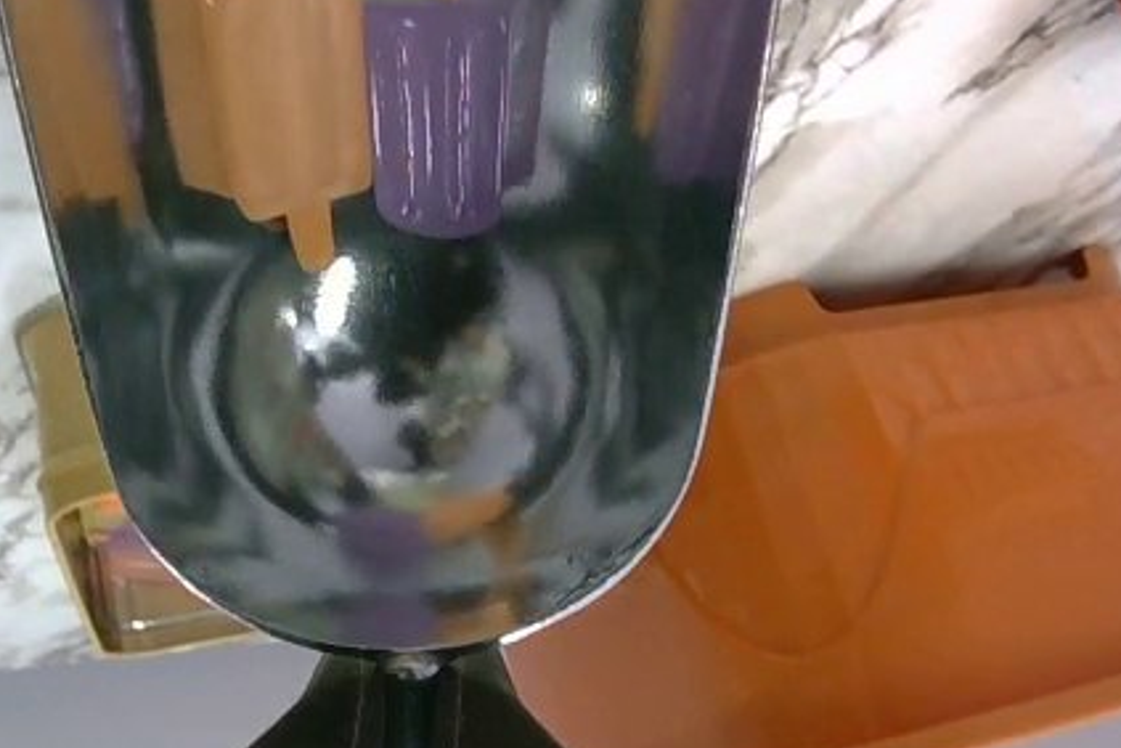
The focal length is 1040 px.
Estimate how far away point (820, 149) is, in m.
0.296
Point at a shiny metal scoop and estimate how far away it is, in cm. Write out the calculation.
Pixel: (412, 444)
Endpoints: (56, 257), (727, 257)
Size in pixels = 727 - 56 = 671 px
Physical size ~ 6.2 cm
Depth = focal length * physical size / size in pixels = 1040 * 6.2 / 671 = 9.6 cm
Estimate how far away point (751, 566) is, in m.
0.348
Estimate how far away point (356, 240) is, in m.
0.096
